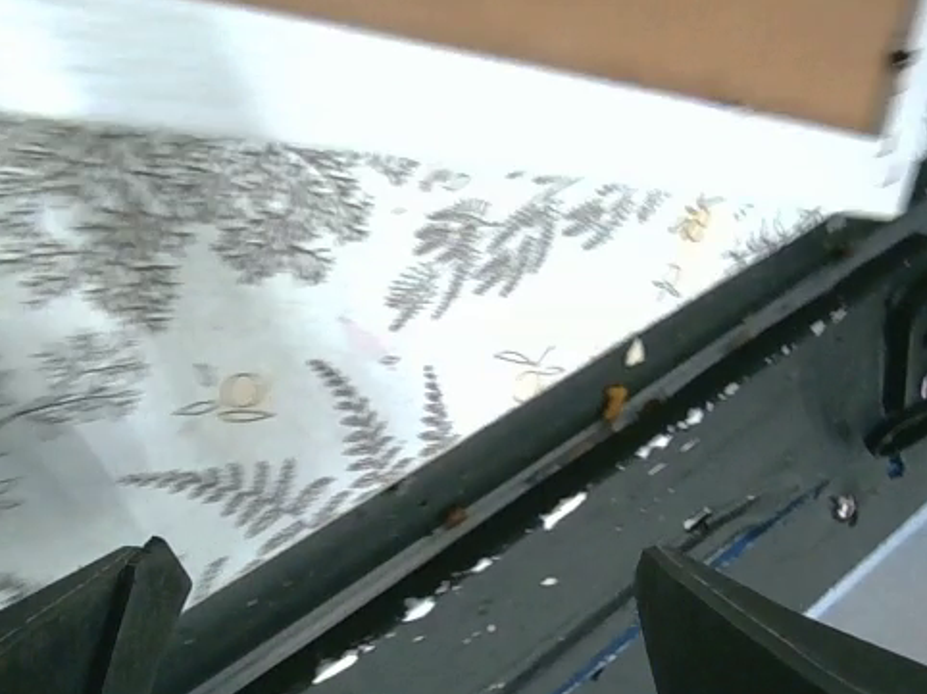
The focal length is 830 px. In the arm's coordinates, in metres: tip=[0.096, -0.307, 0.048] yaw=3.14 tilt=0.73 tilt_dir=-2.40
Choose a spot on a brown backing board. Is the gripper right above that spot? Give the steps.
Brown backing board: pixel (772, 47)
Going straight down, the gripper lands at: (307, 481)
Gap right in the picture ~ 0.134 m
Gap up in the picture ~ 0.088 m
Picture right, in the arm's axes = (cos(yaw), sin(yaw)) = (cos(3.14), sin(3.14)) = (-1.000, 0.002)
Picture up, in the arm's axes = (-sin(yaw), cos(yaw)) = (-0.002, -1.000)
Move = gap right * picture right + gap up * picture up = 0.134 * (-1.000, 0.002) + 0.088 * (-0.002, -1.000) = (-0.134, -0.088) m
Target = tip + move = (0.096, -0.307) + (-0.134, -0.088) = (-0.038, -0.395) m
Length of the move = sqrt((-0.134)**2 + (-0.088)**2) = 0.160 m
Lined up (within 0.02 m)? 0.160 >= 0.02, so no
